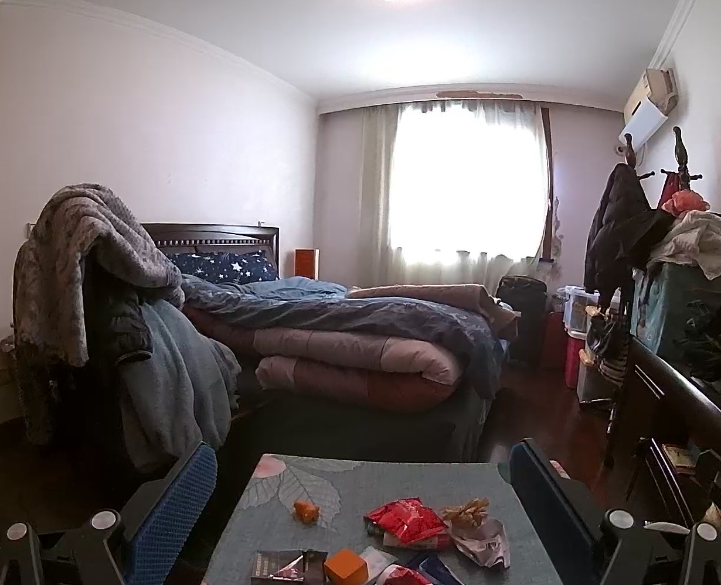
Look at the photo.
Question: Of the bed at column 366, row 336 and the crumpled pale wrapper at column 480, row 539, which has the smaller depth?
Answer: crumpled pale wrapper

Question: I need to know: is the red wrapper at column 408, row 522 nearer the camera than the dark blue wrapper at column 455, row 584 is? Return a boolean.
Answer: false

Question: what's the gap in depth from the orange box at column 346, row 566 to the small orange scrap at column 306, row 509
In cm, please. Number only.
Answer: 12.8

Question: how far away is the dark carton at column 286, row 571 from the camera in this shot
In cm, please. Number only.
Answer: 31.0

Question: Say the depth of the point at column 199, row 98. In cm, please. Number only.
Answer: 229.2

